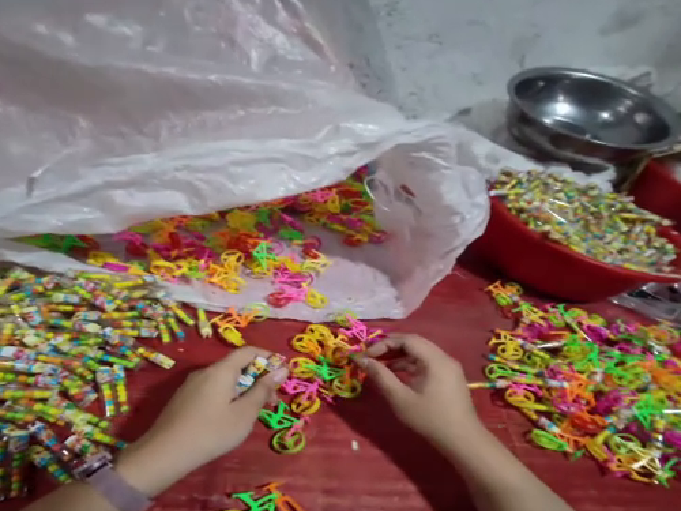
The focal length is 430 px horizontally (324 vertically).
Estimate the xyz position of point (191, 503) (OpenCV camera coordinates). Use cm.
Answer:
(-12.1, 26.6, 30.2)

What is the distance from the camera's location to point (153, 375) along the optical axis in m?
0.392

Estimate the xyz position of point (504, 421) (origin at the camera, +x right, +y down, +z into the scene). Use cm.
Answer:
(19.0, 25.3, 48.0)

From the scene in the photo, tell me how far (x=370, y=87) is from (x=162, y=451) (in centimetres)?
111.2

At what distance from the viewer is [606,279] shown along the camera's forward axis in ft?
2.230

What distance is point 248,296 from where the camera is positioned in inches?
21.26

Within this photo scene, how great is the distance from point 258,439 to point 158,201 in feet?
1.006

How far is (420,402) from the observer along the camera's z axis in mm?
349

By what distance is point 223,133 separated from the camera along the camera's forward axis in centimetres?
47.9

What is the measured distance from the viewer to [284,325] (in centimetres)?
50.1

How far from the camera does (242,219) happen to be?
624mm

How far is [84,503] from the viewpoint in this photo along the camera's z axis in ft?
0.709

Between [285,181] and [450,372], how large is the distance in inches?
10.43

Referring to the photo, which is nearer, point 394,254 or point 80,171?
point 80,171

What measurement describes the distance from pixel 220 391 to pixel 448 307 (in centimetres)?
42.1

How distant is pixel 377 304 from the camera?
0.591 metres

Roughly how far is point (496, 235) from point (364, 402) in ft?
1.464

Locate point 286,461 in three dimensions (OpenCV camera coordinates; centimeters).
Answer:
(-4.8, 24.9, 35.4)

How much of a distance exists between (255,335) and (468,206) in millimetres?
326
